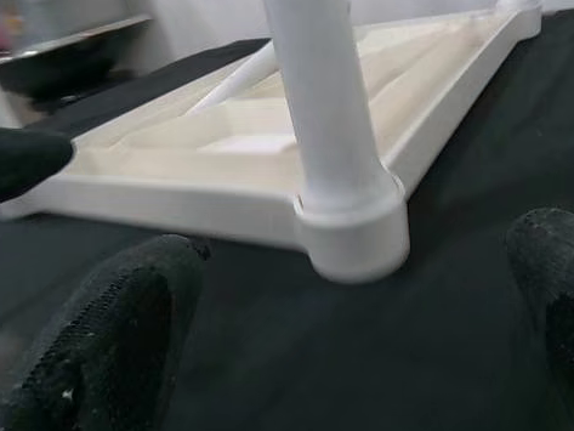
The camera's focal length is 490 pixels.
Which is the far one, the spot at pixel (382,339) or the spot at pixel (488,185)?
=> spot at pixel (488,185)
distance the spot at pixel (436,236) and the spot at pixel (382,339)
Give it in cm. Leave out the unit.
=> 8.3
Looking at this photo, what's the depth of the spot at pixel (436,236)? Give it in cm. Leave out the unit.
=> 27.5
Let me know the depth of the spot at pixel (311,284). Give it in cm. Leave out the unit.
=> 26.2
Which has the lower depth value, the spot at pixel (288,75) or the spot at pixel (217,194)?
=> spot at pixel (288,75)
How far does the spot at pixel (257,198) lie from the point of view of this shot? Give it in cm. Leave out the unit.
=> 29.0
